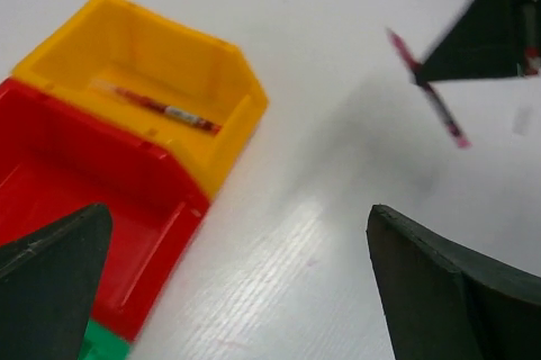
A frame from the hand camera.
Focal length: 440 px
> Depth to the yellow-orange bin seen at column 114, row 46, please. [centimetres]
42.8 cm or so.
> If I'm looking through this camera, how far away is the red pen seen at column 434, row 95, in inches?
Approximately 14.7 in.
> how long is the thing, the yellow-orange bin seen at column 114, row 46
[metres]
Approximately 0.182 m.
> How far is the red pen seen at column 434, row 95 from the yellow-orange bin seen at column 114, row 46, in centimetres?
30.1 cm
